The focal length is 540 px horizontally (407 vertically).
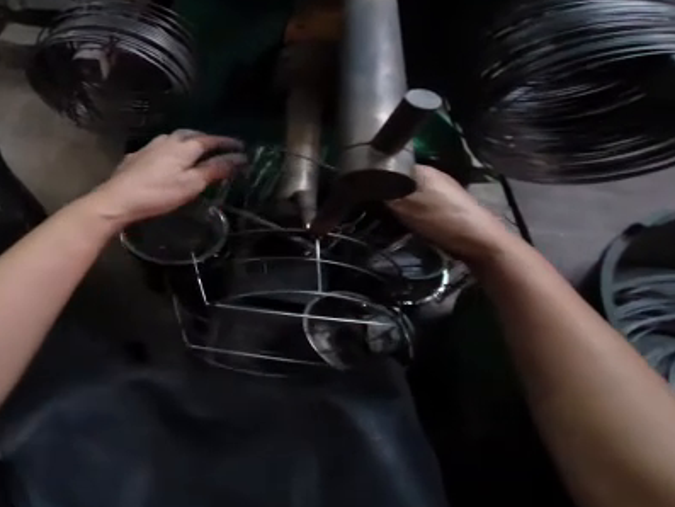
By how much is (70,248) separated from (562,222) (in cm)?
62.3

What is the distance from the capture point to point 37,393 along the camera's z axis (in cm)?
45.2

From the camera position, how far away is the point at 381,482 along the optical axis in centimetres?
51.7

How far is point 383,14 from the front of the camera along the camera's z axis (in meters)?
0.36

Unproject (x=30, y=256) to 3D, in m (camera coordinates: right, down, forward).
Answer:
(-0.176, 0.010, 0.293)

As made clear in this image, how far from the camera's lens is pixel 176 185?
35.3 centimetres

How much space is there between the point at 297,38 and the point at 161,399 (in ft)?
1.62

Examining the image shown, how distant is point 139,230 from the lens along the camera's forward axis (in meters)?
0.93

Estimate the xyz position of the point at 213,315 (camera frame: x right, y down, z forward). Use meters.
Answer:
(-0.234, 0.158, 1.065)

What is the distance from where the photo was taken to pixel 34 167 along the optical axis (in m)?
1.20

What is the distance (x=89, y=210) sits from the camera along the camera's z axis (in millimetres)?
323

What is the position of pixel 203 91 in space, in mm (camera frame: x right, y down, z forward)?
(-151, -255, 617)

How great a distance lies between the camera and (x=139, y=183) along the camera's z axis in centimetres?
34.2

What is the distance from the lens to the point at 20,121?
1120mm
